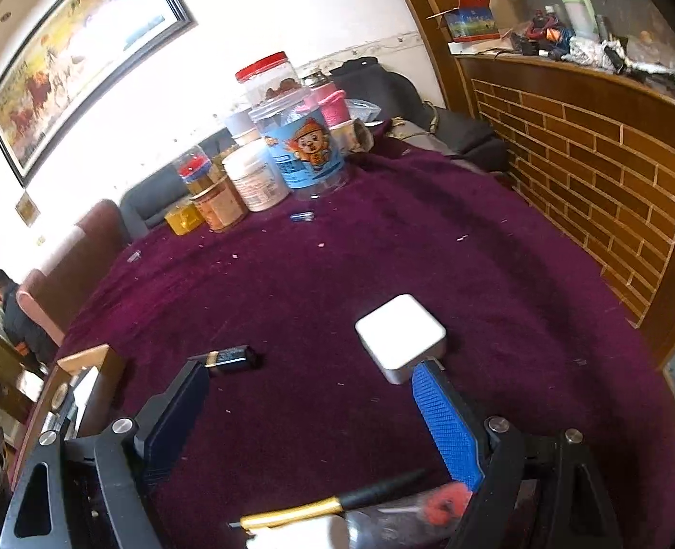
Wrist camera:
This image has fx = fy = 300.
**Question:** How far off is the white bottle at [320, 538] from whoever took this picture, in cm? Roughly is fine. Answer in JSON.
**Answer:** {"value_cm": 10}

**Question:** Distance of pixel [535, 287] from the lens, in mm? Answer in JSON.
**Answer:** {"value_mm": 188}

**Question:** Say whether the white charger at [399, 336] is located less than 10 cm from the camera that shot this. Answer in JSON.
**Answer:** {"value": false}

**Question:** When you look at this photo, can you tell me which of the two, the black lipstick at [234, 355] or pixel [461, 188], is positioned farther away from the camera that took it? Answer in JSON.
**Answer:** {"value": "pixel [461, 188]"}

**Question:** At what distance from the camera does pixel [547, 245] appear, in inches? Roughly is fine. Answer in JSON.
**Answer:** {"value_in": 8}

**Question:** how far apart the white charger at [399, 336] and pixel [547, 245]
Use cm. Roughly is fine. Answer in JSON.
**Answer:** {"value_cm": 15}

